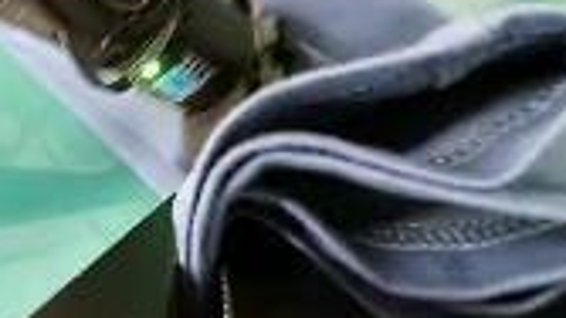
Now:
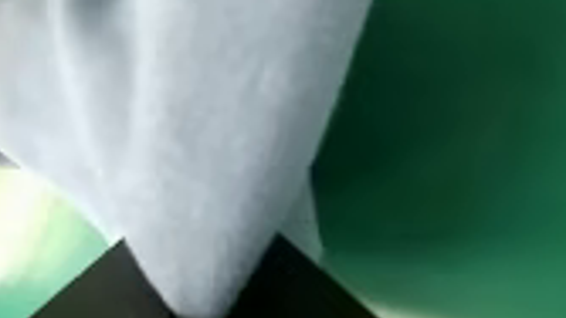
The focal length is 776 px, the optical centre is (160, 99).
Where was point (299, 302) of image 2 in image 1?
on the gripper
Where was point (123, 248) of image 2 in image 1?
on the gripper
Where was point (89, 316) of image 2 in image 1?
on the gripper
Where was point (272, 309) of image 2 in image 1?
on the gripper
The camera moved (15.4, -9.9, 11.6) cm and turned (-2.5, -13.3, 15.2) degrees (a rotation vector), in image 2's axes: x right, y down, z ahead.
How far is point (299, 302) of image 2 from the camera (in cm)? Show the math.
Match in image 1: it moves with the camera, so can't triangulate
Depth ≈ 11.7 cm
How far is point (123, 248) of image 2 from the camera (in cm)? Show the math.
Match in image 1: it moves with the camera, so can't triangulate
Depth ≈ 13.5 cm
